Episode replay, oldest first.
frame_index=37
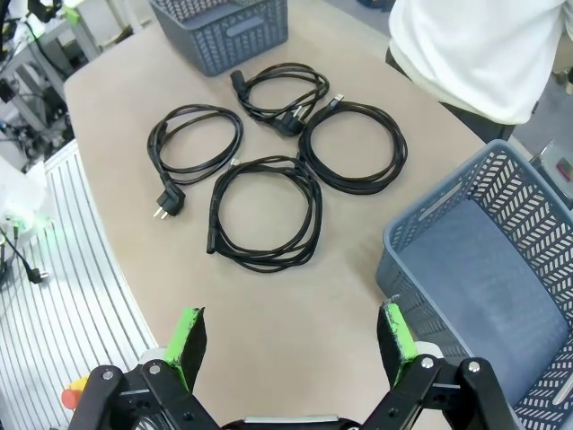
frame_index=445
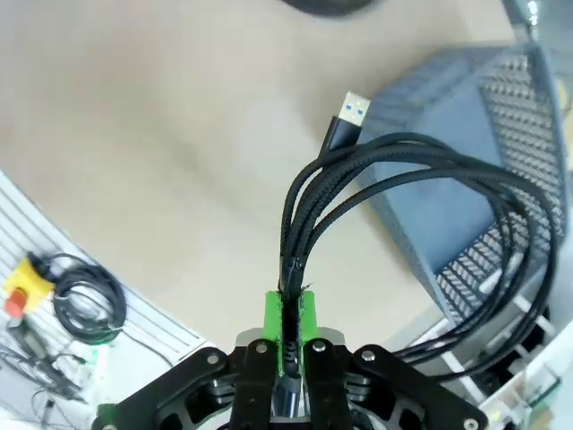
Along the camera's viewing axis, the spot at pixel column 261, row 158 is thirty-two centimetres out.
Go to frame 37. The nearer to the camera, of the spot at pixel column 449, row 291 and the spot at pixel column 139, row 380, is the spot at pixel column 139, row 380.
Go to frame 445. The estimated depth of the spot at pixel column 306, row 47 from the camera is twenty-eight centimetres.
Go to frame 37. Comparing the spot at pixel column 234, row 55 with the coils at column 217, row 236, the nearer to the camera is the coils at column 217, row 236.
